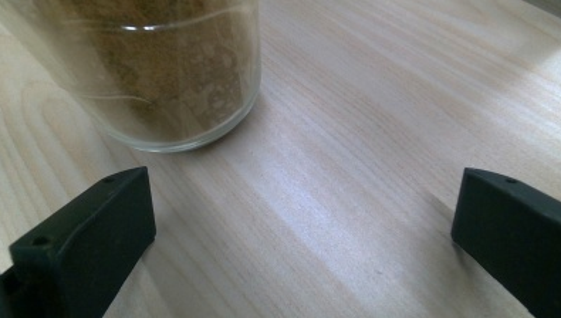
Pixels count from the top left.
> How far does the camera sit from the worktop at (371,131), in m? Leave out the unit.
0.147
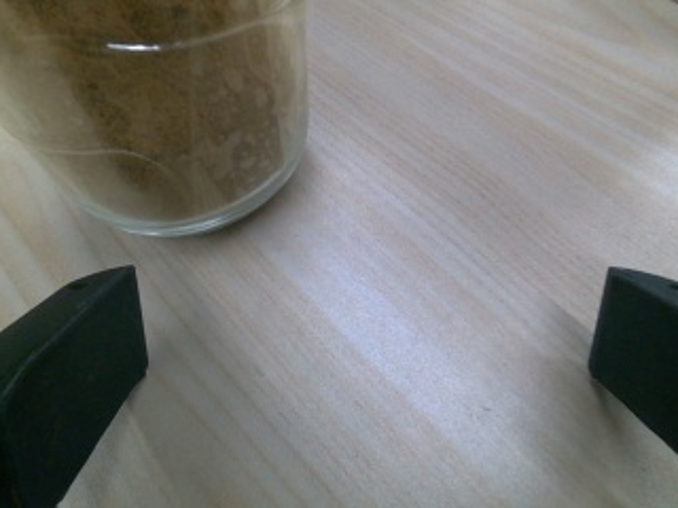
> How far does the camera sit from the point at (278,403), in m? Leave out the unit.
0.119
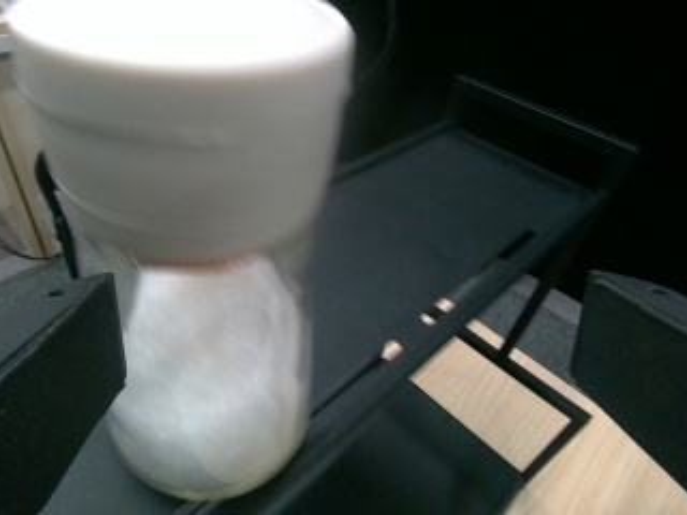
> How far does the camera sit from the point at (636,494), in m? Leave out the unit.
0.479
